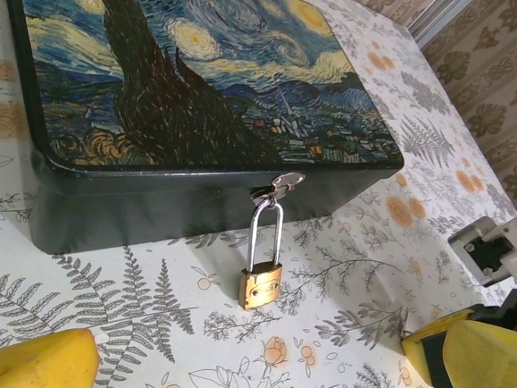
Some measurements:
Operator: How far off is the brass padlock located at (261, 279) from the hand's fingertips?
a. 13.0 cm b. 6.2 cm c. 3.0 cm d. 27.3 cm
Robot: a. 13.0 cm
Operator: Check whether the painted box located at (169, 107) lies right of the TCP.
a. No b. Yes
Robot: a. No
Operator: Would a 5.1 cm advance of the TCP along its approach vector fall short of the painted box located at (169, 107)?
a. Yes b. No
Robot: a. Yes
Operator: From what the wrist cam shows, up or down to be dead-on the painted box located at (169, 107)?
a. up b. down
Robot: a. up
